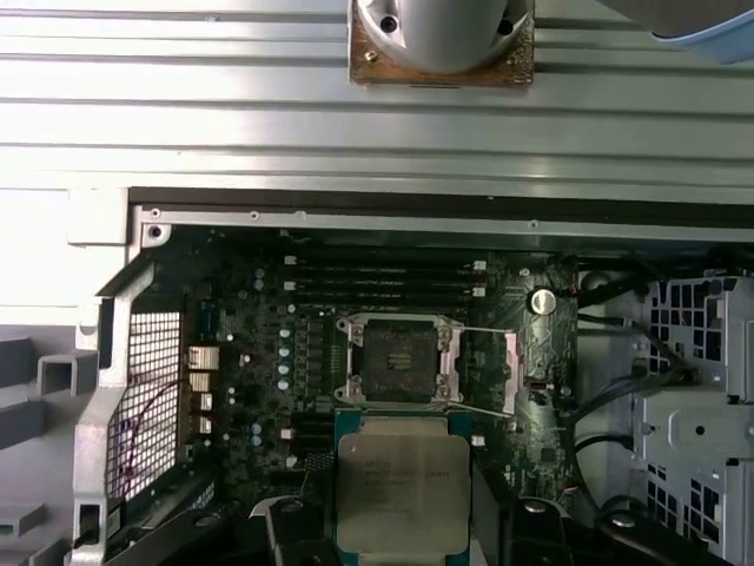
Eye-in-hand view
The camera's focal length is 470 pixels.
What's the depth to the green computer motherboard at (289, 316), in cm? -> approximately 37.6cm
